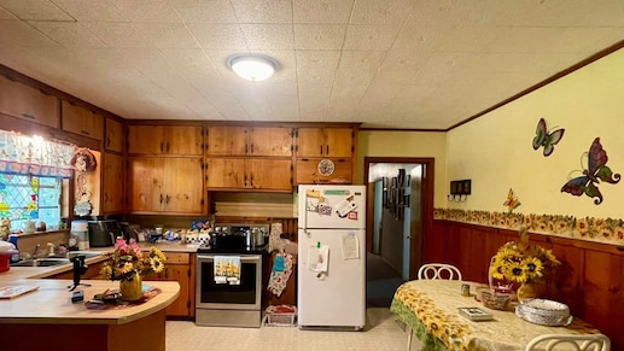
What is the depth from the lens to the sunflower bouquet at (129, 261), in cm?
188.3
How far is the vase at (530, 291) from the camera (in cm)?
227.3
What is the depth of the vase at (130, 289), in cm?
185.2
